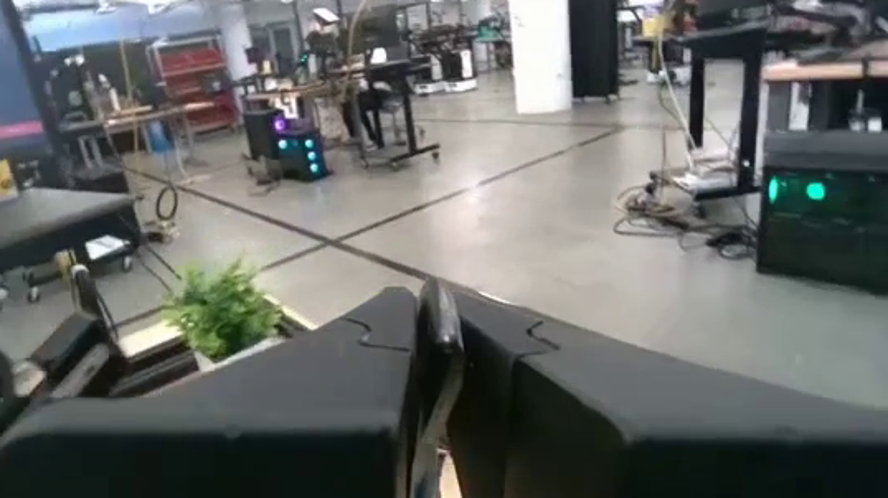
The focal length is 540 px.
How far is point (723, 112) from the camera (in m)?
3.654
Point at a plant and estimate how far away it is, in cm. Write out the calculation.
Pixel: (220, 312)
Edges: (182, 333), (254, 286)
Size in the image = √((254 − 182)² + (333 − 286)²) = 86 px
Actual size ≈ 8.4 cm
Distance from the camera = focal length × actual size / size in the image = 540 × 8.4 / 86 = 52.7 cm
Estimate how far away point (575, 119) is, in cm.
535.9
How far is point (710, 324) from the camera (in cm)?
200.5
